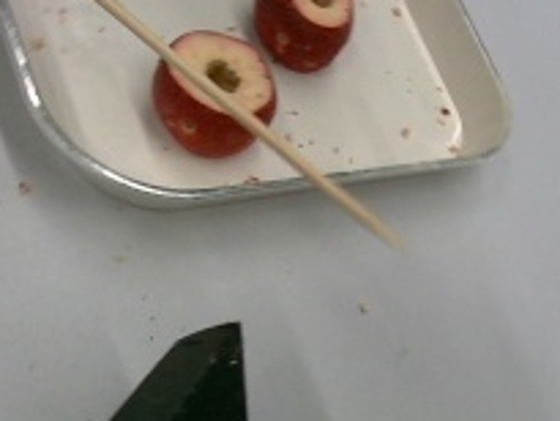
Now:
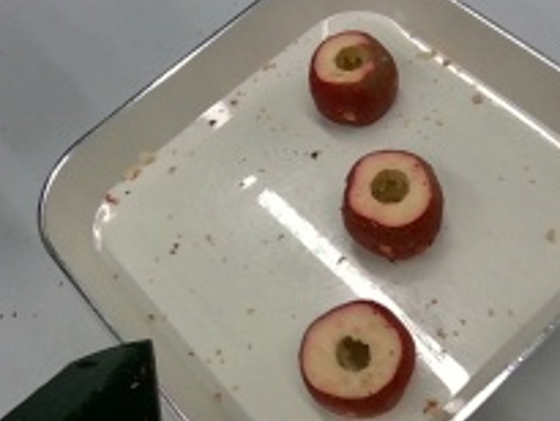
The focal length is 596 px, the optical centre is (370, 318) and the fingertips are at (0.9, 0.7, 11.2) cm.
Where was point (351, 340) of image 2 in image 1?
[225, 67]
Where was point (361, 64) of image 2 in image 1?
out of view
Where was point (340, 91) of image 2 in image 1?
out of view
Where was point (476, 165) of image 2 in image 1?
[374, 51]
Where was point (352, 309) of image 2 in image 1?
[241, 45]
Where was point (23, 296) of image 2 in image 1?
out of view
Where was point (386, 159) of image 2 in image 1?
out of view
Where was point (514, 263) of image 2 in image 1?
[369, 132]
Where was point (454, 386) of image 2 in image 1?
[282, 180]
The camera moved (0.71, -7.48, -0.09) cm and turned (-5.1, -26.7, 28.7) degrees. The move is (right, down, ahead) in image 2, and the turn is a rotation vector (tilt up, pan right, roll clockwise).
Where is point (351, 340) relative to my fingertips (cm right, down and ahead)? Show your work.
In image 1: (225, 67)
Lens distortion: small
Corrected for the turn = (225, 67) rotated by (5.1, 26.7, -28.7) degrees = (380, 50)
Shift in y = 50 - 340 = -290 px
Pixels from centre = 50 - 318 = -268 px
Depth = (focal length * move down - pixels from centre * move ahead) / shift = (596 * (-7.48) - (-268) * (-0.09)) / (-290) = (-4458.08 - 24.12) / (-290) = -4482.2 / (-290) = 15.5 cm
Right of the camera = (x - centre x) * depth / focal length = (351 - 370) * 15.5 / 596 = -0.5 cm
Down from the camera = (y - centre y) * depth / focal length = (340 - 318) * 15.5 / 596 = 0.6 cm
From the fingertips = (right, down, depth) - fingertips = (-0.5, 0.6, 15.5) - (0.9, 0.7, 11.2) = (-1.4, -0.1, 4.3) cm
Would closing now pinch that exact spot? no
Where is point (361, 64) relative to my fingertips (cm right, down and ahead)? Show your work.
In image 1: out of view, so can't triangulate
Depth by eye: about 19.5 cm
Right of the camera = (x - centre x) * depth / focal length = (361 - 370) * 19.5 / 596 = -0.3 cm
Down from the camera = (y - centre y) * depth / focal length = (64 - 318) * 19.5 / 596 = -8.3 cm
From the fingertips = (right, down, depth) - fingertips = (-0.3, -8.3, 19.5) - (0.9, 0.7, 11.2) = (-1.2, -9.0, 8.3) cm
Would closing now pinch that exact spot? no
